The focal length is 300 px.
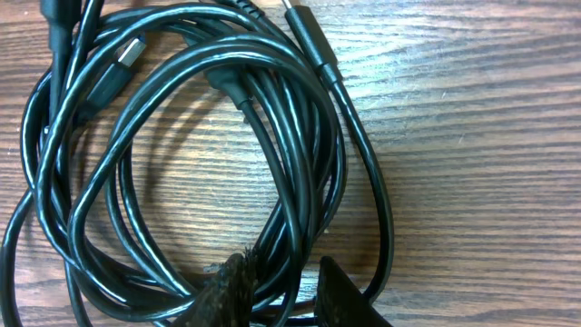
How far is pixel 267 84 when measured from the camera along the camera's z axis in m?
0.098

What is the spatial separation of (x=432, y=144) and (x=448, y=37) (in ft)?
0.124

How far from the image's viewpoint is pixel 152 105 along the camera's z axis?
0.309 feet

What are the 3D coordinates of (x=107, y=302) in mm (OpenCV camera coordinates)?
(-68, 53, 111)

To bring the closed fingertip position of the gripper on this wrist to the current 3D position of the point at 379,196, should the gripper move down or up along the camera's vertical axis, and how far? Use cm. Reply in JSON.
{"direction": "up", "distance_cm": 2.3}

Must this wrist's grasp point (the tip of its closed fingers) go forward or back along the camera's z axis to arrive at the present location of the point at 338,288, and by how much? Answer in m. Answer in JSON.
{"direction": "back", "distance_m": 0.025}

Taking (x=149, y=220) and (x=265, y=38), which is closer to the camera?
(x=265, y=38)

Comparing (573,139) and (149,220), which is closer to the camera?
(573,139)

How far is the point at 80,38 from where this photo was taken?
4.01 inches

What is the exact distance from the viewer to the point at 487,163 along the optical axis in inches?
4.02

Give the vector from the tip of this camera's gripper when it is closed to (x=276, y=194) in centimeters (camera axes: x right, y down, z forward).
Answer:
(-0.4, -2.2, 2.1)

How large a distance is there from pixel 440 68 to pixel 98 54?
0.121 m

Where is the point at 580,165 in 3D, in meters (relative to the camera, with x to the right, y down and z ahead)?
(0.097, 0.001, 0.097)

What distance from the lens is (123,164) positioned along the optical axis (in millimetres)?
107

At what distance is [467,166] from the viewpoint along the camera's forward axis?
10.3 cm

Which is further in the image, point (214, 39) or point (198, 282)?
point (198, 282)

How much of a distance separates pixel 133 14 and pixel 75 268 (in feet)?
0.312

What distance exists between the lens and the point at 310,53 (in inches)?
4.07

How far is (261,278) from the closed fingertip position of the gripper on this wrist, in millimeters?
18

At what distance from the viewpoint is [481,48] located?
101 mm

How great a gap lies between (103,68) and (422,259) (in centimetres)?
14.0

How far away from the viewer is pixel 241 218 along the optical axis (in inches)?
4.70

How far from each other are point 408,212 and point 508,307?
0.047 m

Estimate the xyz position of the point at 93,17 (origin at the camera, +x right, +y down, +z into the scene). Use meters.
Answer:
(-0.067, -0.050, 0.101)

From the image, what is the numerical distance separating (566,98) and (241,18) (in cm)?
11.2
